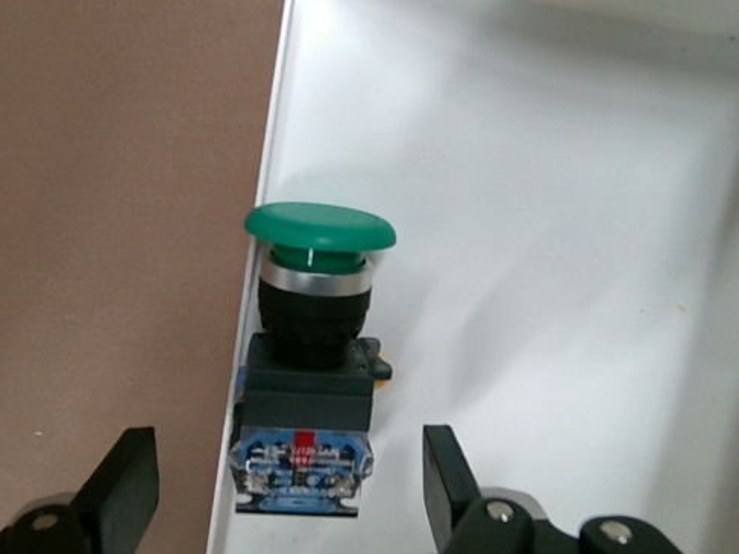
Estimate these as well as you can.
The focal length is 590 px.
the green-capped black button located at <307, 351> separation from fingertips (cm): 3.6
